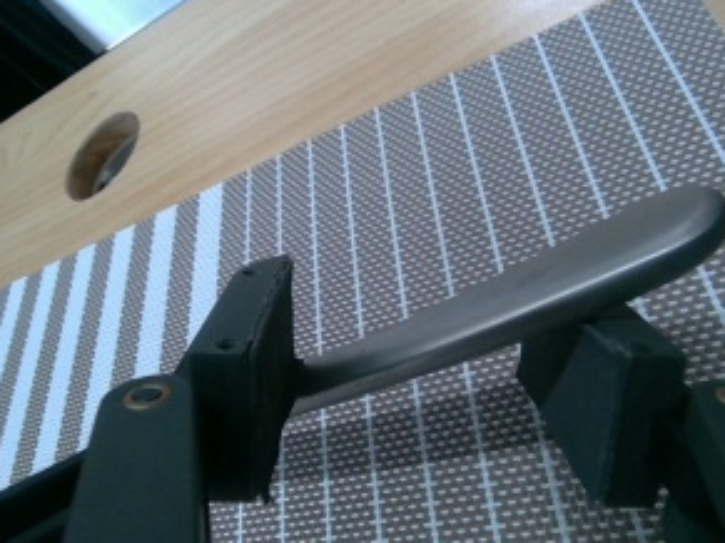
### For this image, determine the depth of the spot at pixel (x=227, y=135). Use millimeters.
Approx. 208 millimeters

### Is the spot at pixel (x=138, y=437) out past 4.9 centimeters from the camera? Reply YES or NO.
YES

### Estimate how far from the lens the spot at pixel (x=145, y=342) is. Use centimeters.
Approx. 18.1 centimeters

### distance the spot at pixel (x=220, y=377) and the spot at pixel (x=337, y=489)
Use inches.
Approx. 2.6 inches

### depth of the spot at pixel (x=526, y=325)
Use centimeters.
Approx. 7.7 centimeters

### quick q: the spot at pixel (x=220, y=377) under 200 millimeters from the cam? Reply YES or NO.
YES

